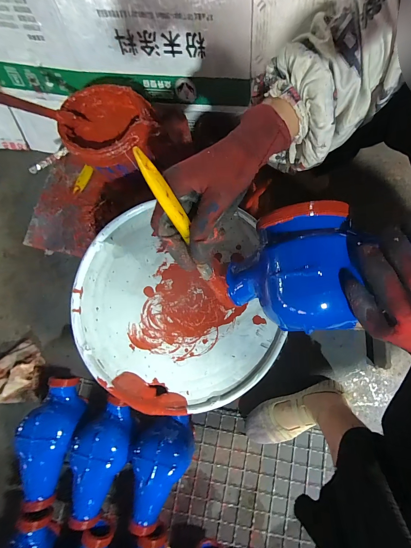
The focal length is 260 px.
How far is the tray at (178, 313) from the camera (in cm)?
34.5
